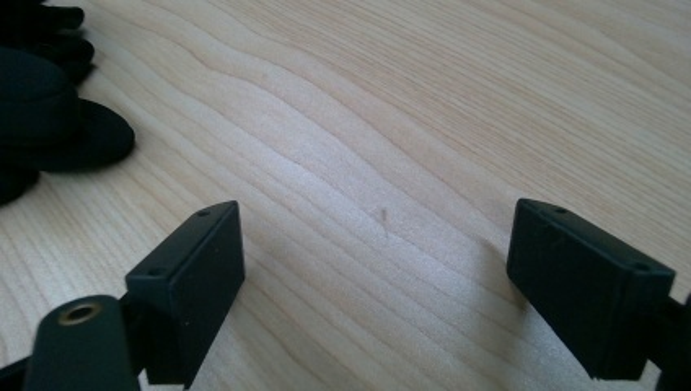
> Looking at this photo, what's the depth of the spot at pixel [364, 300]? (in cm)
9.9 cm
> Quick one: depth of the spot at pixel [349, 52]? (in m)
0.149 m
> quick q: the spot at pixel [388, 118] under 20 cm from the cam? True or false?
true
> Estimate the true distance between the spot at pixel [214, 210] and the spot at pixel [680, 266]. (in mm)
132 mm
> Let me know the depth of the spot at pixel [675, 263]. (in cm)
10.5 cm
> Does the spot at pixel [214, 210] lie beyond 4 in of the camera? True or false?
false
